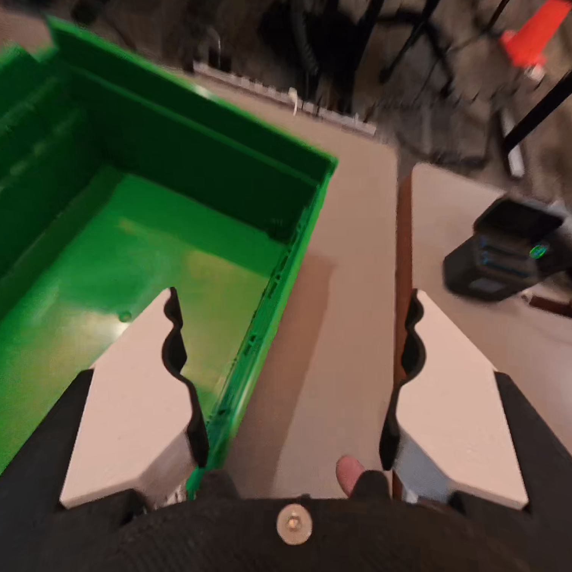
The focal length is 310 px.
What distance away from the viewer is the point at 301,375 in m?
0.258

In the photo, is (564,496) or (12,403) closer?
(564,496)

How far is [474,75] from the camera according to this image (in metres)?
2.100

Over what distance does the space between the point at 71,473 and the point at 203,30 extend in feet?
6.806

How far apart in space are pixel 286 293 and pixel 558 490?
137 millimetres

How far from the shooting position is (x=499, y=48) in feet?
7.821

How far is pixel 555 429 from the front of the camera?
0.960 feet

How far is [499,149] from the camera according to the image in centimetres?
181.4

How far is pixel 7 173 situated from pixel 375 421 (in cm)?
33.0

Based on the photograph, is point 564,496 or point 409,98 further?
point 409,98

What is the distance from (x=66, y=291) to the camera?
0.798 ft

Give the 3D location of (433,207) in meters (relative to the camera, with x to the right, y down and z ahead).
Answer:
(0.190, -0.098, 0.394)

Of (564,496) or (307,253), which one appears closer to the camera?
(564,496)

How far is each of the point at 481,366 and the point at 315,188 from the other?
19.9 centimetres

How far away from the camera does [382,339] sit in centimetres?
29.2

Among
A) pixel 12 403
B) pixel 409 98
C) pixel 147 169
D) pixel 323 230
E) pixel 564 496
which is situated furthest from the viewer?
pixel 409 98

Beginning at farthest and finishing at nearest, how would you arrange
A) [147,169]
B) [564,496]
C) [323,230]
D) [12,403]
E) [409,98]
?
[409,98] > [323,230] > [147,169] > [12,403] > [564,496]

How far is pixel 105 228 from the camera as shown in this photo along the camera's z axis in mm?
274

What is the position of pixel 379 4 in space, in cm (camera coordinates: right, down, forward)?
(40.9, -119.4, 141.2)

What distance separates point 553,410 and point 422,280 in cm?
19.1

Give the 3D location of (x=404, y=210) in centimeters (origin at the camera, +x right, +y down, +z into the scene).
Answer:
(15.4, -9.5, 39.9)

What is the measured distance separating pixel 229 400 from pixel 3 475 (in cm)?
12.3

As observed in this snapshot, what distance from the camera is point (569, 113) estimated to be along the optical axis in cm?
223.0
